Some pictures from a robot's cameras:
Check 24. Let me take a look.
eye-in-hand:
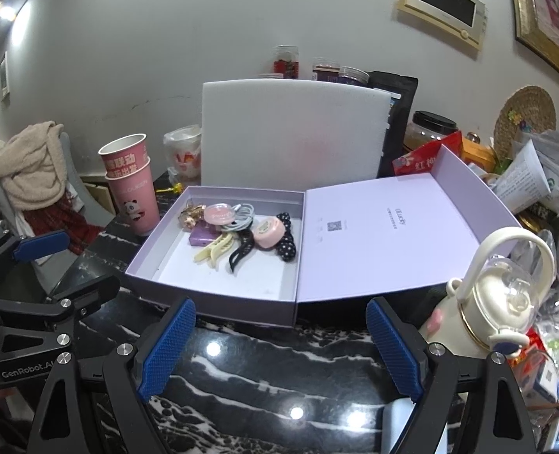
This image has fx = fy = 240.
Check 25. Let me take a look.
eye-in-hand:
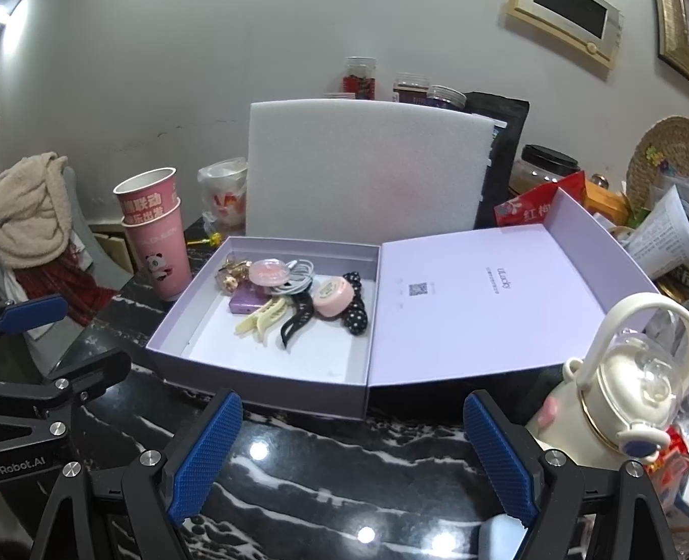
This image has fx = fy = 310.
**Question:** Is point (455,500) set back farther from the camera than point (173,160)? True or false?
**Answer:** false

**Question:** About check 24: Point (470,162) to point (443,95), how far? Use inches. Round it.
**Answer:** 7

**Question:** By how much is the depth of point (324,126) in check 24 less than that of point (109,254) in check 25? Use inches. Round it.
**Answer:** 22

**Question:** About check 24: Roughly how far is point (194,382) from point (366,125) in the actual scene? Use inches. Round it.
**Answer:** 16

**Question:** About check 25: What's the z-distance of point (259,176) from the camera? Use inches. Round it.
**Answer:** 18

